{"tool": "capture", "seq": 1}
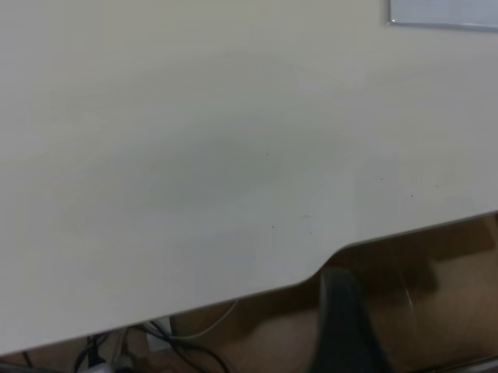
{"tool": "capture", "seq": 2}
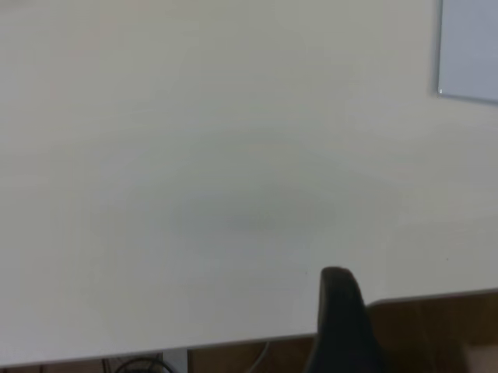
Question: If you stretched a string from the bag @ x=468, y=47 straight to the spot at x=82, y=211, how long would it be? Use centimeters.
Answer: about 49.0 centimetres

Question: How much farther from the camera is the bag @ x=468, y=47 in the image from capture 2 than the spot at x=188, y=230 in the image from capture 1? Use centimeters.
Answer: 11.2 centimetres

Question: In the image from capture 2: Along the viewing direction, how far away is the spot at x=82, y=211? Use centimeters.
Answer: about 51.8 centimetres

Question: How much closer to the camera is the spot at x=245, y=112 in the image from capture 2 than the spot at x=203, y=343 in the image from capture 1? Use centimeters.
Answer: 61.4 centimetres

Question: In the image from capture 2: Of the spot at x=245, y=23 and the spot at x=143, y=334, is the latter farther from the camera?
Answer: no

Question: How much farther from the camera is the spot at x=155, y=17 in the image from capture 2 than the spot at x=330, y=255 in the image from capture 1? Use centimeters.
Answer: 16.0 centimetres

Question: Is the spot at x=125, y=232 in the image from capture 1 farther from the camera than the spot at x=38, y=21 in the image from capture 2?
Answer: no

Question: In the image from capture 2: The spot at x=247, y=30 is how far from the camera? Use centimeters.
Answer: about 61.1 centimetres

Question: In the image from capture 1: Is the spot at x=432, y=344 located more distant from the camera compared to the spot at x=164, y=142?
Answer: yes

